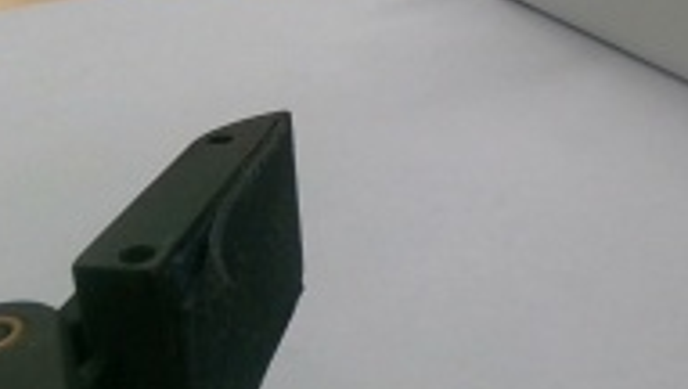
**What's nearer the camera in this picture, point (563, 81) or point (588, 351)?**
Point (588, 351).

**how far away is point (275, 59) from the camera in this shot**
38.2 centimetres.

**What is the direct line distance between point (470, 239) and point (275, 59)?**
15.1 centimetres.

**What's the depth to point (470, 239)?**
28.1 centimetres.

